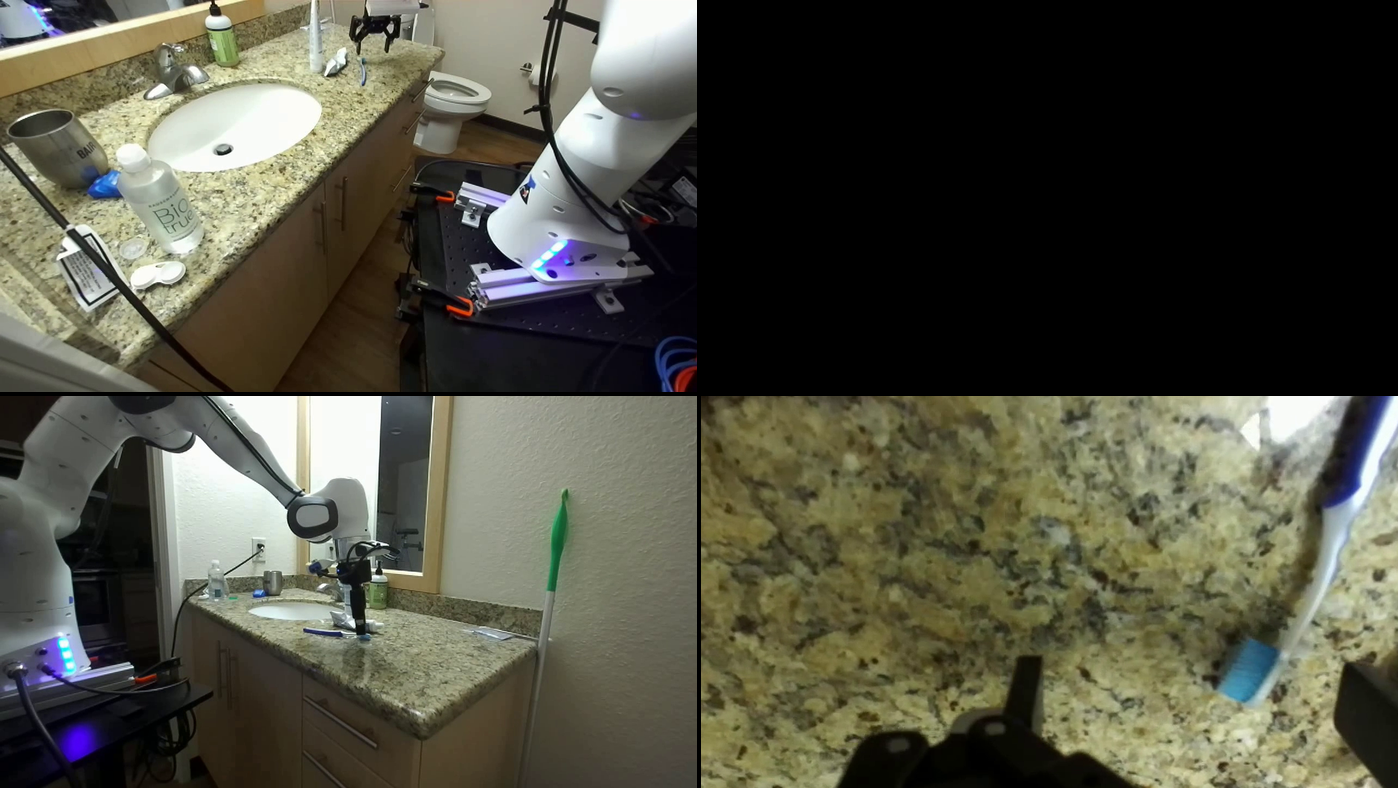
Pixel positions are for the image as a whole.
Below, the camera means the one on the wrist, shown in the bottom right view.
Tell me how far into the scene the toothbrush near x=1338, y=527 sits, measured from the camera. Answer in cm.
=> roughly 15.5 cm
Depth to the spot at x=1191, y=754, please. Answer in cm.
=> roughly 20.9 cm
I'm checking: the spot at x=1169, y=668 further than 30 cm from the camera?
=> no
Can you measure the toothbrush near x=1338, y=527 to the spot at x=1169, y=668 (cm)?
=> roughly 7.3 cm
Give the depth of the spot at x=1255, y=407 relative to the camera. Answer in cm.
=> roughly 15.3 cm
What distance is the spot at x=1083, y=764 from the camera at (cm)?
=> roughly 9.5 cm
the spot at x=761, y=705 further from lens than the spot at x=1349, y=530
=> yes
